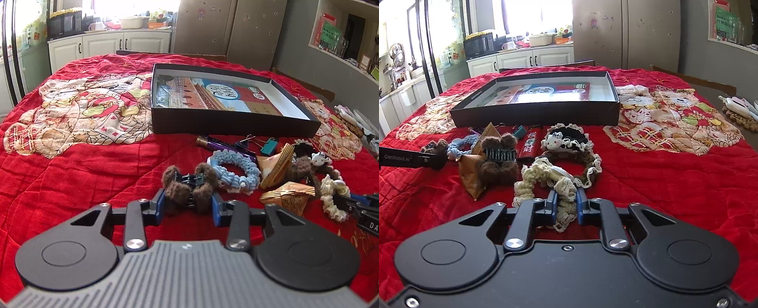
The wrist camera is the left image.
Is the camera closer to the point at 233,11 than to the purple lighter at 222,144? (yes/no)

no

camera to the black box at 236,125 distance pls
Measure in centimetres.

about 25.0 cm

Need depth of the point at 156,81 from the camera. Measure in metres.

about 0.353 m

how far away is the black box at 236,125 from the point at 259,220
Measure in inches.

about 7.1 in

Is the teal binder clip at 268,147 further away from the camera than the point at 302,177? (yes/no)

yes

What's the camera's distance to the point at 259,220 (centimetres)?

about 9.1 cm

